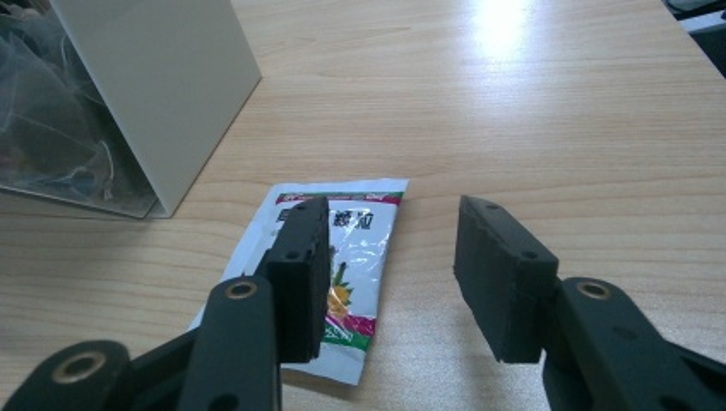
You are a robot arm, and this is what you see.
[request] Point column 476, row 348 or point column 148, row 88: which one is farther away from the camera?
[reply] Point column 148, row 88
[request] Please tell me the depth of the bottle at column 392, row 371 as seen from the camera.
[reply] I'd need a view that shows the bottle, and this one doesn't.
[request] Does point column 119, row 285 appear closer to the camera than the sachet at column 363, row 257 in this picture?
[reply] No
